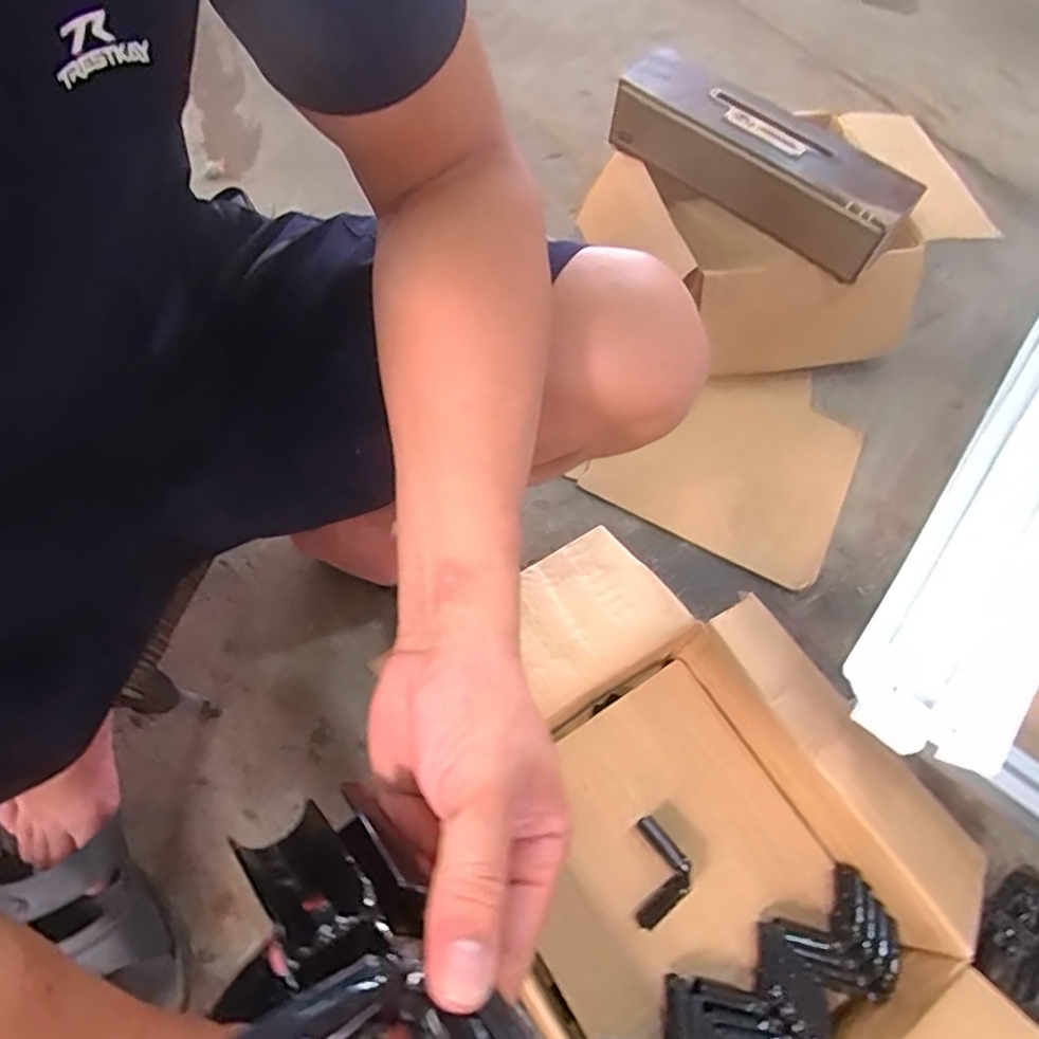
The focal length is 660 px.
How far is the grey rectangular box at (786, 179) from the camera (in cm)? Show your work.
Opposite edges: (620, 79), (890, 239)
True size ≈ 39.3 cm
Size in the image = sqrt((890 - 620)^2 + (239 - 79)^2) = 314 px
Distance = focal length * true size / size in the image = 660 * 39.3 / 314 = 82.6 cm
